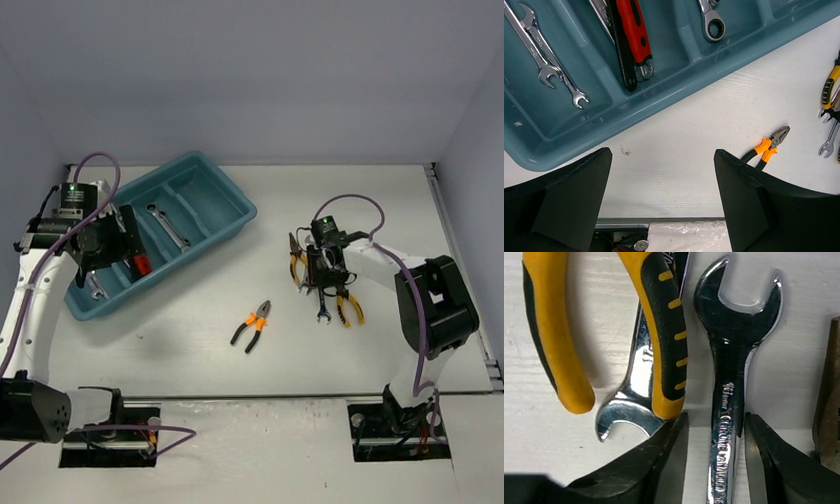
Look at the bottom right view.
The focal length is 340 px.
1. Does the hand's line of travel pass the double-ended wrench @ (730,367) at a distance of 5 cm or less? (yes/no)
Yes.
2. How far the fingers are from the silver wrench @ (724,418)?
The silver wrench @ (724,418) is 10 mm away.
